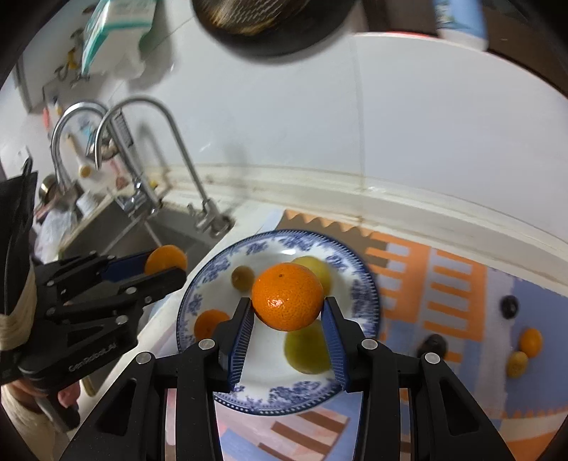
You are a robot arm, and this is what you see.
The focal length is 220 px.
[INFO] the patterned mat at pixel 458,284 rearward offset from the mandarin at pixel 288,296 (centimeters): 8.5
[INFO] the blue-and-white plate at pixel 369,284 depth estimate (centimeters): 20.8
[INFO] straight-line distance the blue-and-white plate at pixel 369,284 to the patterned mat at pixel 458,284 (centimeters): 11.3
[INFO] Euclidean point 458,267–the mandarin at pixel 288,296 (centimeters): 22.7
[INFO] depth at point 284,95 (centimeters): 23.4
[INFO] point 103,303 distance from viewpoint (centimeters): 8.9
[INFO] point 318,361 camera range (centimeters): 14.5
